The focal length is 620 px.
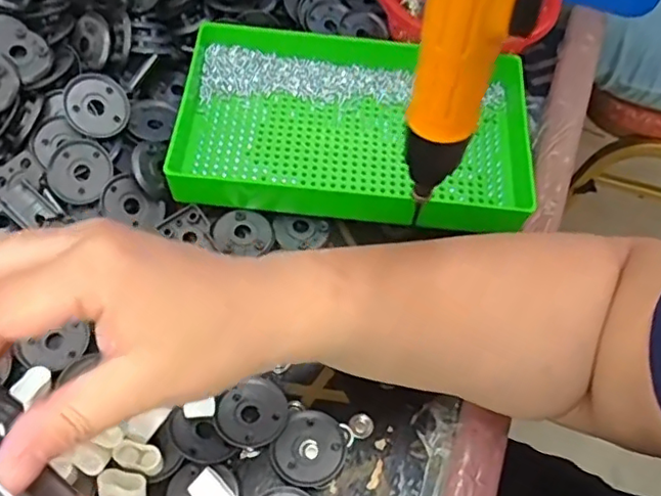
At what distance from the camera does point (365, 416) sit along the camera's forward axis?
1.193 ft

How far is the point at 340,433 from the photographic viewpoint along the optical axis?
0.355m

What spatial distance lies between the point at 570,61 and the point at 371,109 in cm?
18.0

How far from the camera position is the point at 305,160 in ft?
1.483

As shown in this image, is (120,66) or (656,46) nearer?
(120,66)

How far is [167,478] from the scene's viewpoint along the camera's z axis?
329 mm

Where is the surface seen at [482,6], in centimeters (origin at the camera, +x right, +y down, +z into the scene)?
(5.6, -8.9, 23.7)

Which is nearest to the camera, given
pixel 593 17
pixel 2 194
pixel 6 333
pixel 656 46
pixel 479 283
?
pixel 6 333

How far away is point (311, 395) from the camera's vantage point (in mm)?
370

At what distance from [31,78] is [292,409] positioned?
28.8 cm

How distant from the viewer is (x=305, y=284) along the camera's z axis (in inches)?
10.26

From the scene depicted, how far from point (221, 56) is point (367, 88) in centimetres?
11.6

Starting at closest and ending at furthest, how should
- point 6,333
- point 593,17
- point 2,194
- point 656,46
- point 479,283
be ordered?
point 6,333 → point 479,283 → point 2,194 → point 593,17 → point 656,46

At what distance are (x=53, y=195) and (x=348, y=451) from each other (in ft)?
0.839

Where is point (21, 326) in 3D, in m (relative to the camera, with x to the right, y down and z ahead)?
(-0.107, 0.027, 0.208)

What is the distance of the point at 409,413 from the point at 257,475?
0.324 feet

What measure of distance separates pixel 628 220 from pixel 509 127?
2.263 feet

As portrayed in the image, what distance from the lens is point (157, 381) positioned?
0.723 feet

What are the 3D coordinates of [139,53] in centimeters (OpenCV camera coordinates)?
(-13.6, -13.7, 44.5)

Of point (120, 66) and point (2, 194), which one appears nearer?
point (2, 194)

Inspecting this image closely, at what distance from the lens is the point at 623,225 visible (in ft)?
3.510

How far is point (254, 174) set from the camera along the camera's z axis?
44.1cm
